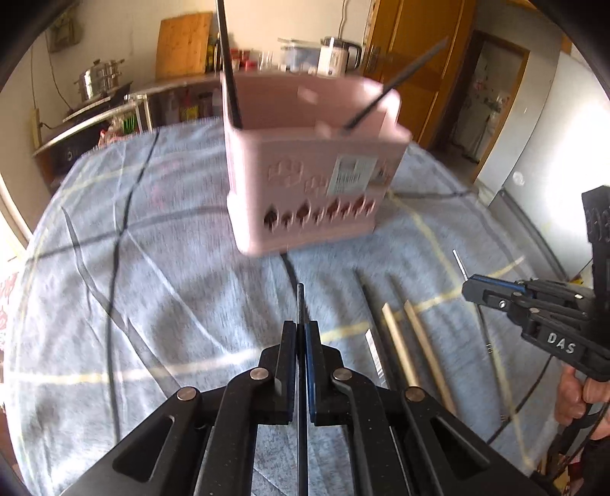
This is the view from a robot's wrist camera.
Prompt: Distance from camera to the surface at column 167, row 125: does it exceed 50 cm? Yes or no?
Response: Yes.

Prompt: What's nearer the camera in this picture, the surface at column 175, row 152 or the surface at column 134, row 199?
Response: surface at column 134, row 199

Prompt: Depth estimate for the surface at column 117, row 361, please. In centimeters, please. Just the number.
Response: 12.6

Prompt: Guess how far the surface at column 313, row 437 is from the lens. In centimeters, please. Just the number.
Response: 12.3

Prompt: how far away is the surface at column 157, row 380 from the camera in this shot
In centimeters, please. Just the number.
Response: 12.7

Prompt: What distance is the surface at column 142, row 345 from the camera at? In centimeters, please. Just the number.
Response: 13.8

